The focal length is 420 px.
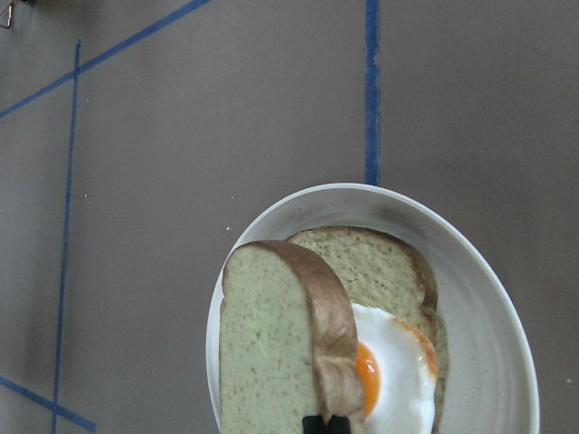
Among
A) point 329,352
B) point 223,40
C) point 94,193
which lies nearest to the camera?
point 329,352

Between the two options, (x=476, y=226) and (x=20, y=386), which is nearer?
(x=476, y=226)

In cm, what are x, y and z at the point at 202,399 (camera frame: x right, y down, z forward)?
(-7.0, 14.6, 33.2)

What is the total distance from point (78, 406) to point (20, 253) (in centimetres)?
25.3

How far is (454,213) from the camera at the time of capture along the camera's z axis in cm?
22.3

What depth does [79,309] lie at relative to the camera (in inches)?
18.41

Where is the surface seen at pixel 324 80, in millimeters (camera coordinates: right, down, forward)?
(23, -92, 283)

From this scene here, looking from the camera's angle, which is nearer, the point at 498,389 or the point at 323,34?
the point at 498,389

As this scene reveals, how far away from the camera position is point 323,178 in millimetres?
277

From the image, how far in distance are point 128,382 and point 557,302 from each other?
36.3 centimetres

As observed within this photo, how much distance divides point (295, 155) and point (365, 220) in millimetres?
82

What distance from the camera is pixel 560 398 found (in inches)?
7.38

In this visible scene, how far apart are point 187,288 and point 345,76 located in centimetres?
21.2

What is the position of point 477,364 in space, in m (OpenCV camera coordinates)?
(0.089, 0.071, 0.200)

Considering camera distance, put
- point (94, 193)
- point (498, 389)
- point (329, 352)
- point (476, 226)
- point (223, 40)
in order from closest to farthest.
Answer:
1. point (329, 352)
2. point (498, 389)
3. point (476, 226)
4. point (223, 40)
5. point (94, 193)

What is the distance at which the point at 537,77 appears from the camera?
204 millimetres

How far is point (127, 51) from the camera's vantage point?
447 mm

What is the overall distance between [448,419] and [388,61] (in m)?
0.201

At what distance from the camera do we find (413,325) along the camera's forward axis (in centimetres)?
20.5

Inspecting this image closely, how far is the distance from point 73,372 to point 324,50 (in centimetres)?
43.0

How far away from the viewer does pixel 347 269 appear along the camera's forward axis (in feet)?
0.753

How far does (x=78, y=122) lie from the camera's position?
1.659ft

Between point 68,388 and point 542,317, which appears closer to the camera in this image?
point 542,317
